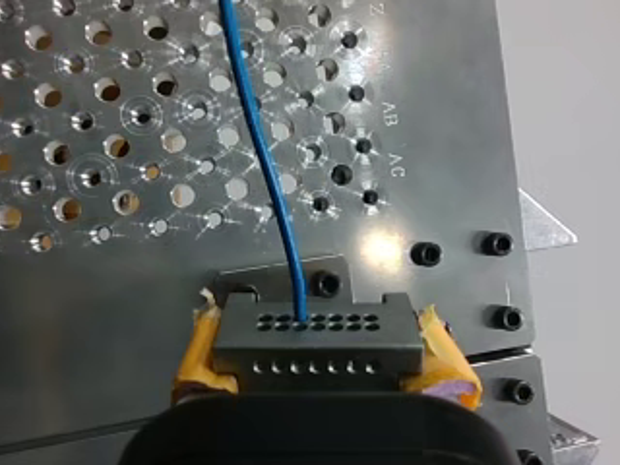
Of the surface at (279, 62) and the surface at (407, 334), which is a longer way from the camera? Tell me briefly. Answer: The surface at (279, 62) is further.
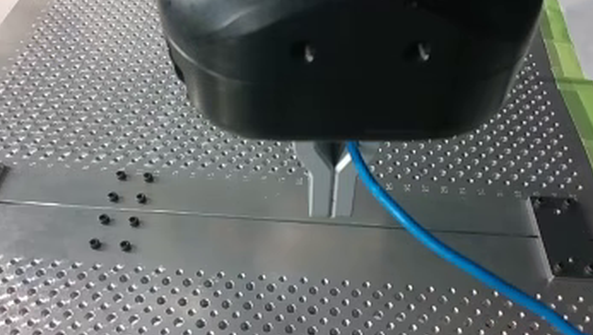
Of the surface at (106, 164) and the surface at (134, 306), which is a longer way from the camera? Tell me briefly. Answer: The surface at (106, 164) is further.
